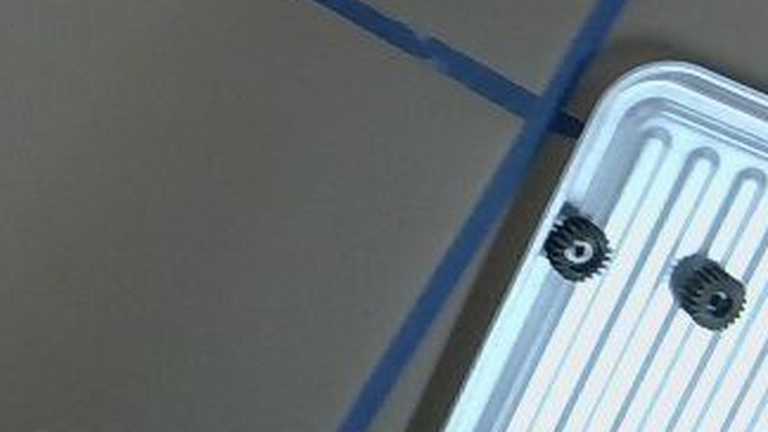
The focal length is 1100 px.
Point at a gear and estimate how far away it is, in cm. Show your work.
Position in the image: (577, 248)
Edges: (554, 225), (598, 269)
Size in the image = √((598 − 554)² + (269 − 225)²) = 62 px
Real size ≈ 2.3 cm
Depth = focal length × real size ÷ size in the image = 1100 × 2.3 ÷ 62 = 40.8 cm
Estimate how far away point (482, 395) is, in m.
0.408
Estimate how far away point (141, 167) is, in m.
0.390
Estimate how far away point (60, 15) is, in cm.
38.0
